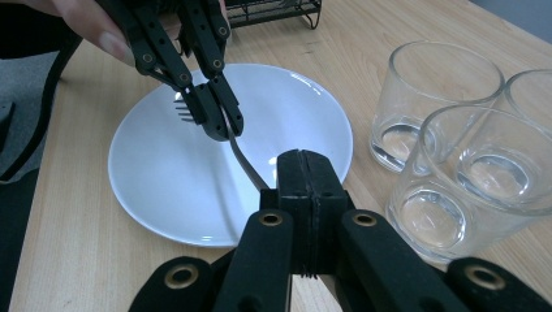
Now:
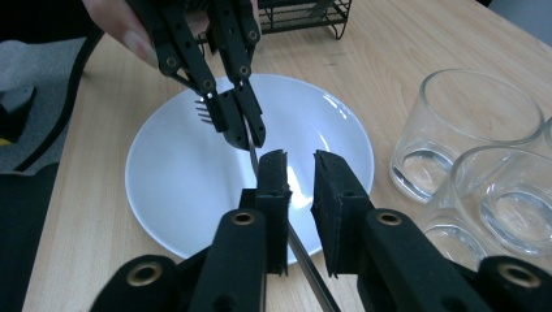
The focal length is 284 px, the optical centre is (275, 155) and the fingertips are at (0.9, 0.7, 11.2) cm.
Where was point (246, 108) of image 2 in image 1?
[223, 98]
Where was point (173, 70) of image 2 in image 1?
[150, 66]
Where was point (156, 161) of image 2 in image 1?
[139, 154]
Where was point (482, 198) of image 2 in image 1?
[457, 164]
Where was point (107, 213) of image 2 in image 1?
[92, 206]
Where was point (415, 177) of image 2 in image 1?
[394, 150]
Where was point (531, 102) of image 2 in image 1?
[492, 65]
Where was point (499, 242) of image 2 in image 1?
[475, 203]
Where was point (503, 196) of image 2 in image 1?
[475, 162]
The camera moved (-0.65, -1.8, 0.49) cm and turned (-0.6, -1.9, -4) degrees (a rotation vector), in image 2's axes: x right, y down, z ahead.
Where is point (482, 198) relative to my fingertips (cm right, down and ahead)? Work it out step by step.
In image 1: (457, 164)
Lens distortion: small
With the camera's turn undone = (457, 164) rotated by (0.6, 1.9, 4) degrees = (469, 174)
Disparity in y = 174 - 198 = -24 px
Pixels from centre = 174 - 155 = 19 px
Depth = (focal length * move down - pixels from centre * move ahead) / disparity = (284 * (-1.8) - 19 * 0.49) / (-24) = (-511.2 - 9.31) / (-24) = -520.51 / (-24) = 21.7 cm
Right of the camera: about 16.0 cm
Down from the camera: about 3.3 cm
From the fingertips = (right, down, depth) - fingertips = (16.0, 3.3, 21.7) - (0.9, 0.7, 11.2) = (15.1, 2.6, 10.5) cm
If I closed now, would that point be between the fingertips? no
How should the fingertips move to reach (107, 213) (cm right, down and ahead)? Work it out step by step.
In image 1: (92, 206)
Lens distortion: small
With the camera's turn undone = (92, 206) rotated by (0.6, 1.9, 4) degrees = (102, 190)
Disparity in y = 190 - 213 = -23 px
Pixels from centre = 190 - 155 = 35 px
Depth = (focal length * move down - pixels from centre * move ahead) / disparity = (284 * (-1.8) - 35 * 0.49) / (-23) = (-511.2 - 17.15) / (-23) = -528.35 / (-23) = 23.0 cm
Right of the camera = (x - centre x) * depth / focal length = (107 - 275) * 23.0 / 284 = -13.6 cm
Down from the camera = (y - centre y) * depth / focal length = (213 - 155) * 23.0 / 284 = 4.7 cm
From the fingertips = (right, down, depth) - fingertips = (-13.6, 4.7, 23.0) - (0.9, 0.7, 11.2) = (-14.5, 4.0, 11.8) cm
If I closed now, would that point be between the fingertips? no
